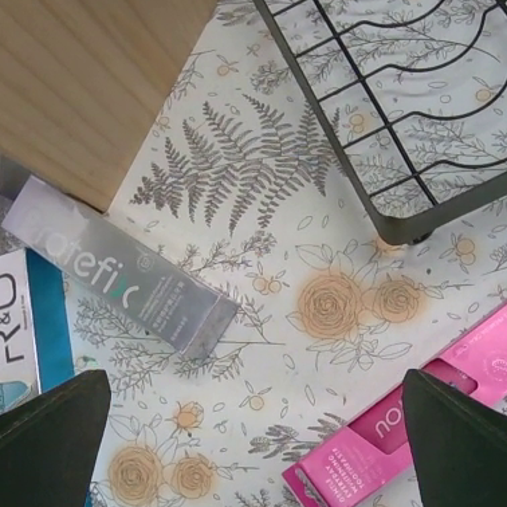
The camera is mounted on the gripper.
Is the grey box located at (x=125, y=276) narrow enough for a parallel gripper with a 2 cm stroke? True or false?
false

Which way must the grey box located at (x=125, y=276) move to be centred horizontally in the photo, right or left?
right

